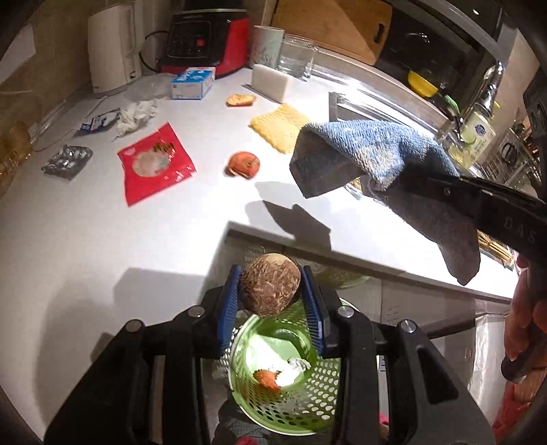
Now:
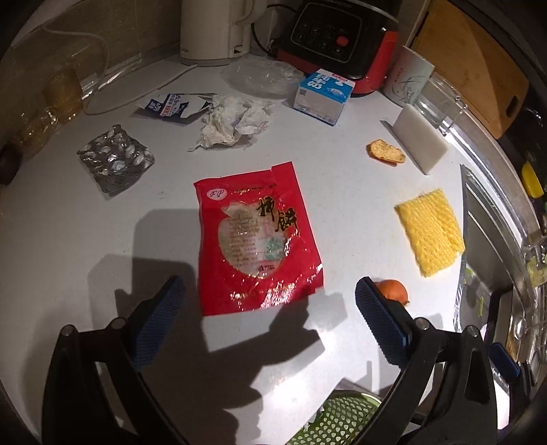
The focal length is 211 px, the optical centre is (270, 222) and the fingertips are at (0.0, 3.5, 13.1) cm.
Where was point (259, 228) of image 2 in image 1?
[154, 158]
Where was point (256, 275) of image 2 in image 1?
[155, 175]
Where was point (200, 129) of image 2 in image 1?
[116, 129]
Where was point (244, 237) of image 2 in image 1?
[147, 164]
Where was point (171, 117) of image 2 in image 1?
[98, 129]
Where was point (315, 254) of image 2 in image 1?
[187, 158]
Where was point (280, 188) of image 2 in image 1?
[164, 136]
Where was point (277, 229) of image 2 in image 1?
[163, 153]
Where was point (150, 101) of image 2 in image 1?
[82, 125]
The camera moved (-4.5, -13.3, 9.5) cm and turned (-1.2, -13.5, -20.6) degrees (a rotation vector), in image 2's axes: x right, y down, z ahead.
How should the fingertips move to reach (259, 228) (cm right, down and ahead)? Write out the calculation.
Same point in image 1: (154, 158)
Lens distortion: too large to triangulate
Estimated depth ≈ 16.5 cm
Right of the camera = (x - centre x) × depth / focal length = (259 - 270) × 16.5 / 211 = -0.9 cm
Down from the camera = (y - centre y) × depth / focal length = (228 - 222) × 16.5 / 211 = 0.5 cm
Offset = (right, down, depth) - fingertips = (-0.9, 0.5, 16.5) - (0.0, 3.5, 13.1) = (-0.9, -3.0, 3.4) cm
If I closed now, would that point be between the fingertips? no
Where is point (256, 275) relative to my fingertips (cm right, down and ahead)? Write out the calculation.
Same point in image 1: (155, 175)
Lens distortion: too large to triangulate
Estimated depth ≈ 14.9 cm
Right of the camera = (x - centre x) × depth / focal length = (256 - 270) × 14.9 / 211 = -1.0 cm
Down from the camera = (y - centre y) × depth / focal length = (275 - 222) × 14.9 / 211 = 3.7 cm
Offset = (right, down, depth) - fingertips = (-1.0, 3.7, 14.9) - (0.0, 3.5, 13.1) = (-1.0, 0.2, 1.8) cm
If I closed now, would that point be between the fingertips? no
